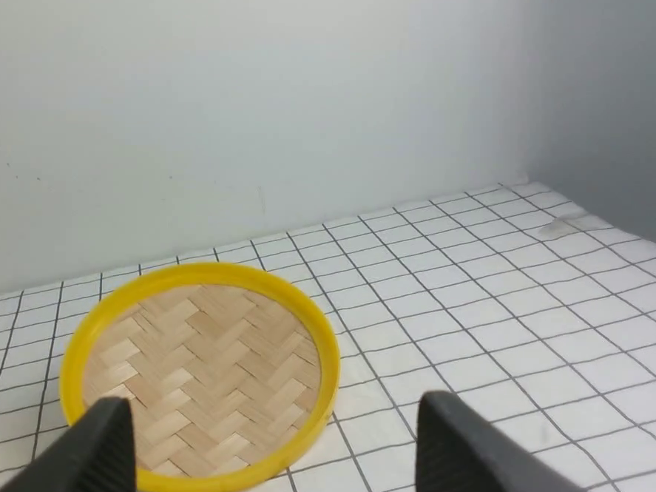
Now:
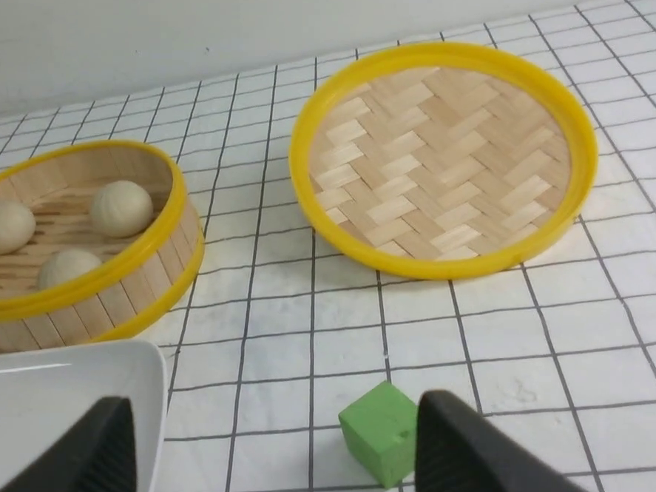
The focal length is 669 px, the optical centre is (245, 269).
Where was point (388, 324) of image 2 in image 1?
out of view
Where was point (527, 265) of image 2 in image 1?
[292, 469]
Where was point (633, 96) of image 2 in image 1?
[371, 302]
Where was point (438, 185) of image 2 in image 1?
[209, 396]
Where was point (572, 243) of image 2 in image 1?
[329, 443]
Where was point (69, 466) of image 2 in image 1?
on the gripper
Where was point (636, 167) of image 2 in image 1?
[377, 366]
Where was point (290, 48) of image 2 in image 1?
[75, 265]
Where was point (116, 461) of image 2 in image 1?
on the gripper
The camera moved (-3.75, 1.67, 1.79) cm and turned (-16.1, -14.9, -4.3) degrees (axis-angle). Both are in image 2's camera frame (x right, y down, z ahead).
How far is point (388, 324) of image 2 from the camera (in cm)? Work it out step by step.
Match in image 1: out of view, so can't triangulate
Depth: about 44.0 cm
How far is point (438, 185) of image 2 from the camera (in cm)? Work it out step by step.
Match in image 1: (209, 396)
Lens distortion: small
Corrected for the turn = (209, 396) rotated by (16.1, 14.9, 4.3) degrees = (383, 210)
Disparity in x = 383 - 438 = -55 px
Pixels from centre = 383 - 245 = 138 px
Depth = (focal length * move right - pixels from centre * move ahead) / disparity = (669 * (-3.75) - 138 * 1.79) / (-55) = (-2508.75 - 247.02) / (-55) = -2755.77 / (-55) = 50.1 cm
